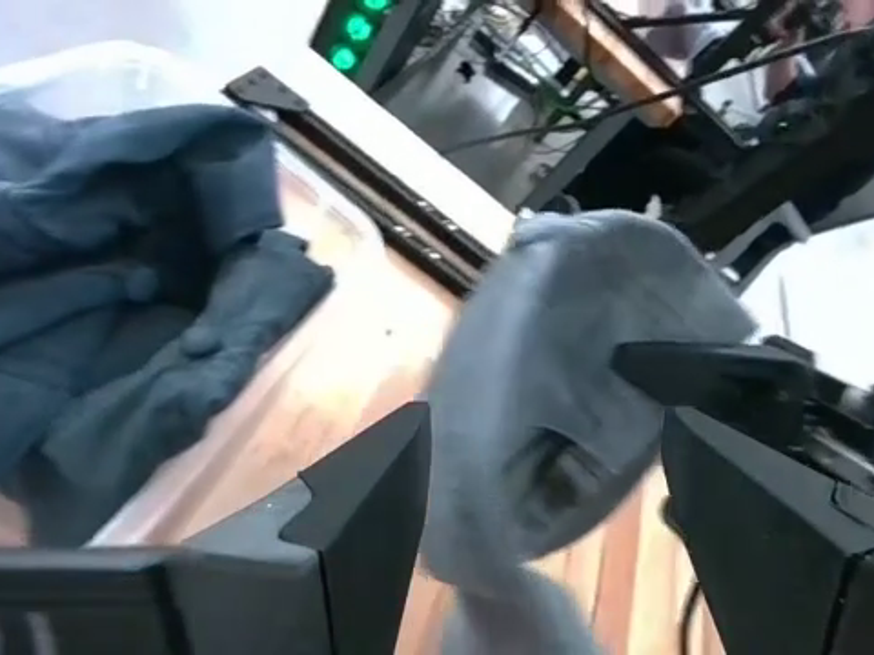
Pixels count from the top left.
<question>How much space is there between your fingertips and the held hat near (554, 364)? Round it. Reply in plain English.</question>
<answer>Around 13 cm, I'd say.</answer>
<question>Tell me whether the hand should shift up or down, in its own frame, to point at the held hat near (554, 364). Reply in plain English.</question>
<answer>Move down.</answer>
